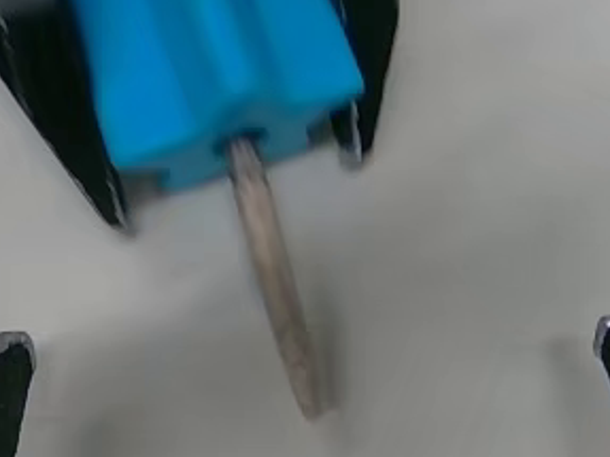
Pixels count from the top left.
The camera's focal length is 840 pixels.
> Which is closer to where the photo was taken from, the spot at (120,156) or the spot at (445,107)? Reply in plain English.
In the comparison between the spot at (120,156) and the spot at (445,107), the closer to the camera is the spot at (120,156).
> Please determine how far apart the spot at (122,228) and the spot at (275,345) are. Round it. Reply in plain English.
Measured in 3D, the distance from the spot at (122,228) to the spot at (275,345) is 1in.
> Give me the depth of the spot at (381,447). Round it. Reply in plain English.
Measured from the camera, the spot at (381,447) is 4in away.
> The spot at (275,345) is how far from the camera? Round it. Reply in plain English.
The estimated depth of the spot at (275,345) from the camera is 4in.
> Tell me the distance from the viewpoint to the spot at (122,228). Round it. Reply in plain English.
The camera is separated from the spot at (122,228) by 4in.
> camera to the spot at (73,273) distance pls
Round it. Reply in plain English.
The scene depth at the spot at (73,273) is 4in.
